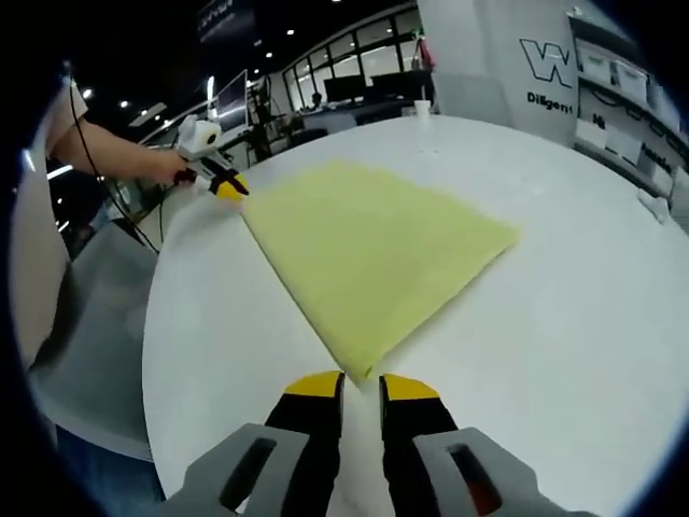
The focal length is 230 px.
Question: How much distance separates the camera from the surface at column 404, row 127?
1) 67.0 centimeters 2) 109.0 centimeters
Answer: 1

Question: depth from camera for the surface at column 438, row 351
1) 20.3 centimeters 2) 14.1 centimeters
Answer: 2

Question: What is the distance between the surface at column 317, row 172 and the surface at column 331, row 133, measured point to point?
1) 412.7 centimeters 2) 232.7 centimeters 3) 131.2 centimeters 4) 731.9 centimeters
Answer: 2

